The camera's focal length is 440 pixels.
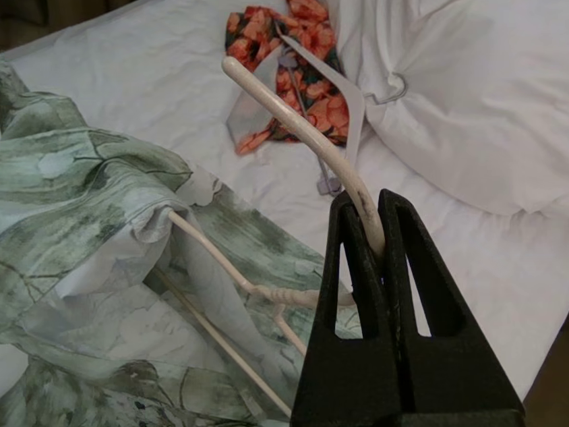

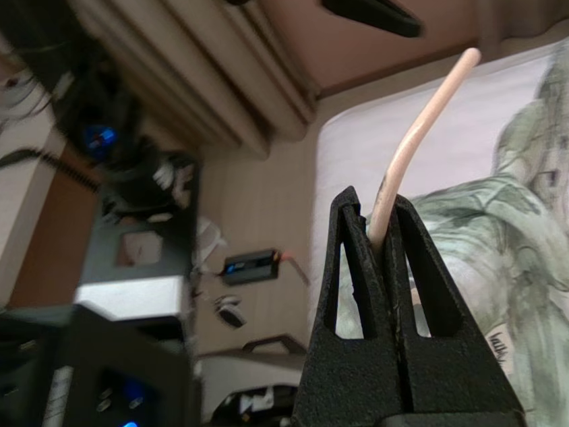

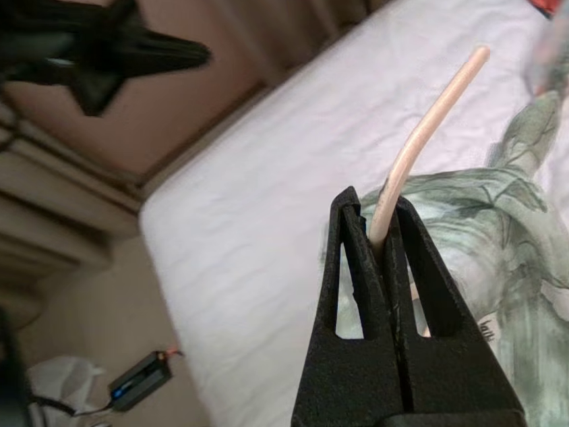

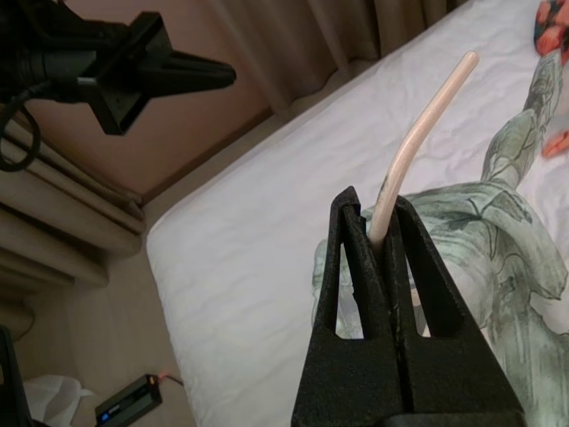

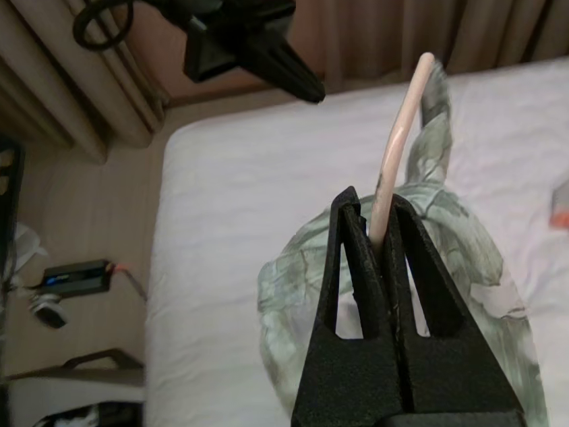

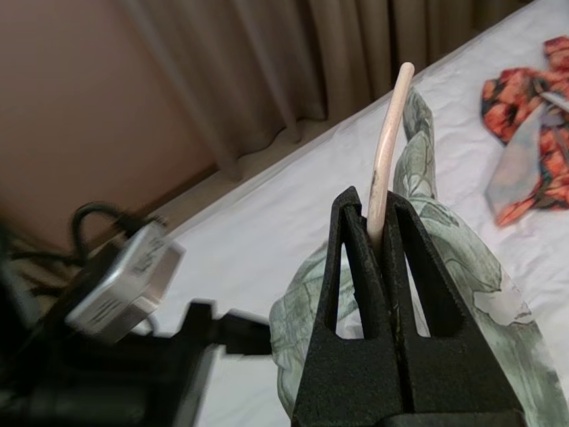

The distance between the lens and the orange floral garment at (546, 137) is 79.8cm.
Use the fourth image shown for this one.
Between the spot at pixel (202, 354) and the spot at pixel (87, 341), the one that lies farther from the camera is the spot at pixel (87, 341).
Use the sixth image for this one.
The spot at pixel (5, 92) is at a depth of 148.1cm.
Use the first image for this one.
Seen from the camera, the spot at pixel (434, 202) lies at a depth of 93.1cm.
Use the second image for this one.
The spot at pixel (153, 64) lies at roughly 162.1cm from the camera.
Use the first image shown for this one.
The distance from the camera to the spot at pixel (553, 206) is 86.0cm.
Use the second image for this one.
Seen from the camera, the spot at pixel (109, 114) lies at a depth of 52.0cm.
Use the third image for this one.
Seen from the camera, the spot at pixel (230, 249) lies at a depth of 87.3cm.
